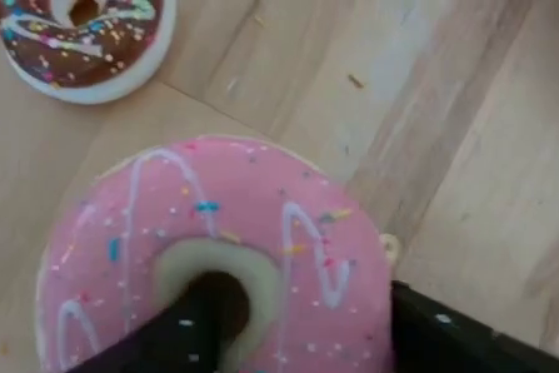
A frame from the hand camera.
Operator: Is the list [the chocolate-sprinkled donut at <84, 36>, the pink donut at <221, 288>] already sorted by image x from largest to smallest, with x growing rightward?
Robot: no
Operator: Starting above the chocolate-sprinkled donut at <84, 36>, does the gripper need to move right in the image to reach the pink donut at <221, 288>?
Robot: yes
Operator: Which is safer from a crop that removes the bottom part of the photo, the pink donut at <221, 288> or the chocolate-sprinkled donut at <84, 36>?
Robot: the chocolate-sprinkled donut
